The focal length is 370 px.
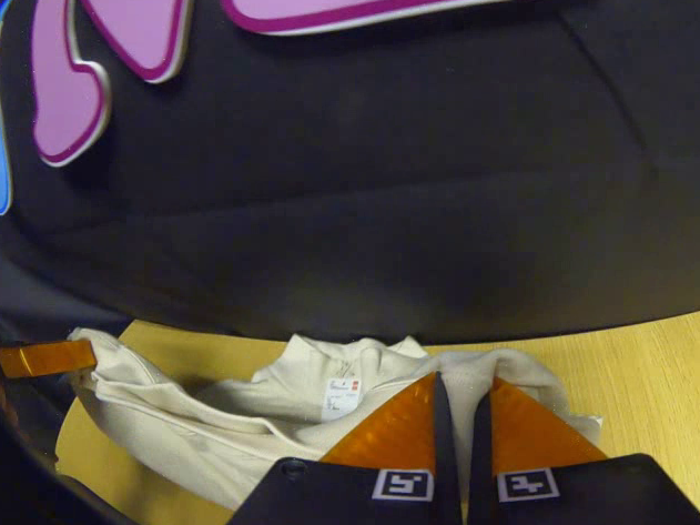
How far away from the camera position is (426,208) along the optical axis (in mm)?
190

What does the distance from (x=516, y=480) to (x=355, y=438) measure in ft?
0.161

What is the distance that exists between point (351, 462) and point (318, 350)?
1.017 ft

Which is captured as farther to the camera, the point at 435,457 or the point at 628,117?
the point at 628,117

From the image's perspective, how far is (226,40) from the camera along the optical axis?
0.128 m

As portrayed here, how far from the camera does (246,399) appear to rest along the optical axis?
0.363m

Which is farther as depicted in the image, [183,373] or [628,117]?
[183,373]

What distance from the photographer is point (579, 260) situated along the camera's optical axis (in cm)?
20.0

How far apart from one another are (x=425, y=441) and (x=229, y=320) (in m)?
0.342

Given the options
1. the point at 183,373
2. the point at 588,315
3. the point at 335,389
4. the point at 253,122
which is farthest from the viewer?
the point at 183,373

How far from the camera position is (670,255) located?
0.177 meters

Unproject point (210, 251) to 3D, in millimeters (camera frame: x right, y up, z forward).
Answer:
(-112, 6, 269)

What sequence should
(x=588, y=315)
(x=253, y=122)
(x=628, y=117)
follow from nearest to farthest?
(x=628, y=117), (x=253, y=122), (x=588, y=315)

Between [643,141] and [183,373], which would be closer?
[643,141]

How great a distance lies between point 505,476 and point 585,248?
0.180 meters

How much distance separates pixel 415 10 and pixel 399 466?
16.7 centimetres

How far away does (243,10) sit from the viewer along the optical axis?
0.359ft

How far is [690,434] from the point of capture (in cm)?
15.4

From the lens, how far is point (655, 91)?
0.098 metres

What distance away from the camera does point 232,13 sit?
0.110 m

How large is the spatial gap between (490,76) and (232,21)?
4.69 inches

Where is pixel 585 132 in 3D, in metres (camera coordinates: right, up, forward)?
(0.107, 0.068, 0.128)

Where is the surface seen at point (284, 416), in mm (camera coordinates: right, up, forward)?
(-76, -177, 330)
